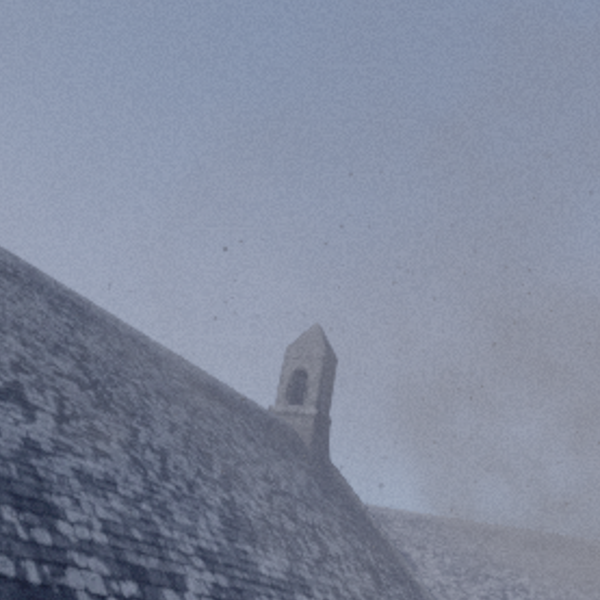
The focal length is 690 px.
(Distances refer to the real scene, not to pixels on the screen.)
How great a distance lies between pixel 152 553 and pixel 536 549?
29.4m

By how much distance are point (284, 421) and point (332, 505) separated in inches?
164

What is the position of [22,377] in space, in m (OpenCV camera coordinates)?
(-4.57, 1.26, 10.98)

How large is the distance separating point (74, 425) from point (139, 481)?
4.80 feet

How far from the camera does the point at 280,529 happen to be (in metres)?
15.9

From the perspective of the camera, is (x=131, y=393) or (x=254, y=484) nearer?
(x=131, y=393)

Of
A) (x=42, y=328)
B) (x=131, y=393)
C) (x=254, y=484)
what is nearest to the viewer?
(x=42, y=328)

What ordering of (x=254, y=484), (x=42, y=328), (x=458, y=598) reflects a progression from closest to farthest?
(x=42, y=328) < (x=254, y=484) < (x=458, y=598)

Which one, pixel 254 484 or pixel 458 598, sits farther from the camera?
pixel 458 598

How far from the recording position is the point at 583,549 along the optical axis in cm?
3496

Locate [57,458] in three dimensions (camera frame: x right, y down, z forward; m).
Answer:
(-3.57, 2.28, 9.94)

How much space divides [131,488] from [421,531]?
95.8 ft

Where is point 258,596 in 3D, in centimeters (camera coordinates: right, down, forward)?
(-80, 506, 1237)

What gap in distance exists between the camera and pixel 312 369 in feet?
85.1

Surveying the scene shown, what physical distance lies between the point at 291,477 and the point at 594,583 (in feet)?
64.0

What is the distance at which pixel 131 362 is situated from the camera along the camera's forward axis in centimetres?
1617

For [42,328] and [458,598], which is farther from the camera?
[458,598]

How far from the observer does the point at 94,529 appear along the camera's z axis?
9.42 metres

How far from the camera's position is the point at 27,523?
27.1 feet

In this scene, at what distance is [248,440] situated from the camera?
1908 cm

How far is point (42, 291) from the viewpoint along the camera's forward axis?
1496 centimetres

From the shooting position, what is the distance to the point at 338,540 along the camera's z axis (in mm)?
19203

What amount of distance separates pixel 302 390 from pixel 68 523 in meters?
18.1
